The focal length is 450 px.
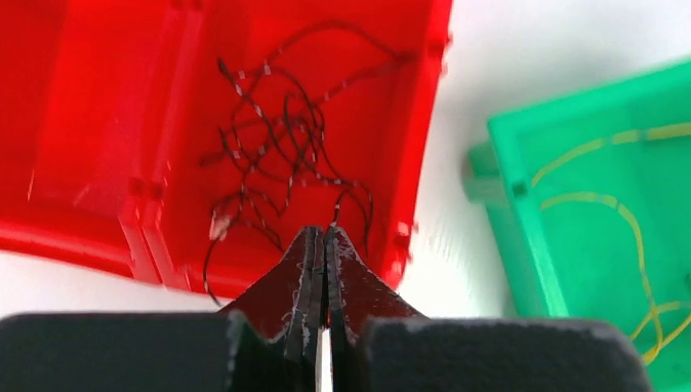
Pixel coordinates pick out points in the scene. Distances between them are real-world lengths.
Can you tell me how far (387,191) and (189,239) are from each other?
11.0 centimetres

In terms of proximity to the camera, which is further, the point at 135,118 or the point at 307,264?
the point at 135,118

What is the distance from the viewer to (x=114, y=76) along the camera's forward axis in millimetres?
274

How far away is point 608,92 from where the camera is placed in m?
0.202

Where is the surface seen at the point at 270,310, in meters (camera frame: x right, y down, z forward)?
(-0.013, 0.020, 0.079)

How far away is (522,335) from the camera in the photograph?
34 millimetres

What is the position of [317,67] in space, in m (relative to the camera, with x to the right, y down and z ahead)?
(-0.018, -0.081, 0.276)

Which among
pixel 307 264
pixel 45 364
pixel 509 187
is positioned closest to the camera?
pixel 45 364

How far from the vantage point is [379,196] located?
0.251m

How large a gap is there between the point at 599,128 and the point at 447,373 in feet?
0.790

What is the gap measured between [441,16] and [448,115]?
8.3cm

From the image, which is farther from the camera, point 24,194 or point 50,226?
point 24,194

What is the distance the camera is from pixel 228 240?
273mm

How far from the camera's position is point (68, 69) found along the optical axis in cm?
27.3

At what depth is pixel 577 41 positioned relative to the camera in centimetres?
28.1

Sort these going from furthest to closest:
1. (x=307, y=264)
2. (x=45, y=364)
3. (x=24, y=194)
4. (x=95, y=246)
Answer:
1. (x=24, y=194)
2. (x=95, y=246)
3. (x=307, y=264)
4. (x=45, y=364)

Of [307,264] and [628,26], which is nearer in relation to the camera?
[307,264]

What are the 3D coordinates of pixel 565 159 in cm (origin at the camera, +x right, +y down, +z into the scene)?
(13.1, -2.2, 27.0)

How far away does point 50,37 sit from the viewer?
262mm

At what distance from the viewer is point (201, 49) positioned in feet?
0.694

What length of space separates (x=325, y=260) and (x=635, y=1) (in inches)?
11.36

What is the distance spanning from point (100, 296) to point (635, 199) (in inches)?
13.46

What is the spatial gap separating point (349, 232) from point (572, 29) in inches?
7.49
